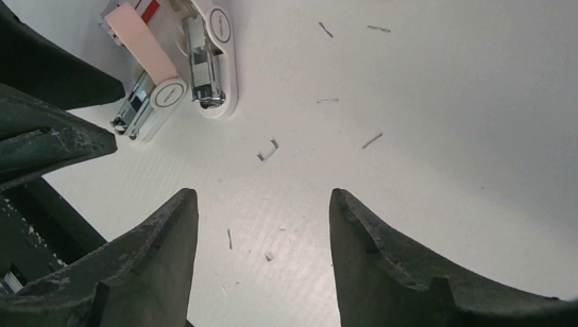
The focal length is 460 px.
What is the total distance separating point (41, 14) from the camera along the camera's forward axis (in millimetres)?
369

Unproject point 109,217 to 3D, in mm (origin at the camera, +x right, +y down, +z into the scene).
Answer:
(-130, 39, 328)

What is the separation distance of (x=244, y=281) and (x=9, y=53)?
208 millimetres

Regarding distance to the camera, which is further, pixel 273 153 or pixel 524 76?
pixel 273 153

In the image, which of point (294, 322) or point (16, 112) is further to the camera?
point (294, 322)

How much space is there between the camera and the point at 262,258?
26.9 centimetres

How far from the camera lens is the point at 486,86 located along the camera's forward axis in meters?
0.21

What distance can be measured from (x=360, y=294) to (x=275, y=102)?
0.18 metres

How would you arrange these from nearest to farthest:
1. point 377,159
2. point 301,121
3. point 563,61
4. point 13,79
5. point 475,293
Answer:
point 475,293
point 563,61
point 377,159
point 301,121
point 13,79

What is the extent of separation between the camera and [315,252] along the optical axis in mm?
254

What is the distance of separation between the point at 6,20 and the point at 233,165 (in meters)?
0.17

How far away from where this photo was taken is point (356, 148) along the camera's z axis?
0.798 feet

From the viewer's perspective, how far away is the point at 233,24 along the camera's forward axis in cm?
28.0

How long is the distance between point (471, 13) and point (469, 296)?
0.18m

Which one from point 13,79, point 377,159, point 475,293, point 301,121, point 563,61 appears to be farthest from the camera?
point 13,79

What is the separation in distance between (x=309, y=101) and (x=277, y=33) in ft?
0.15

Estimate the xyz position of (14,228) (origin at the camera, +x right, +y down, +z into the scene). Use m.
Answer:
(-0.232, 0.055, 0.376)

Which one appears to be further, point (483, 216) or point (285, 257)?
point (285, 257)

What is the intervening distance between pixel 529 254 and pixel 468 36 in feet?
0.34

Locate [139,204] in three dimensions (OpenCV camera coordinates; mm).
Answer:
(-104, 28, 314)

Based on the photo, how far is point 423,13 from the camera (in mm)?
228

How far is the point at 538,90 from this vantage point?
8.07 inches

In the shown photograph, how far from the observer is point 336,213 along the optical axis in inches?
5.28
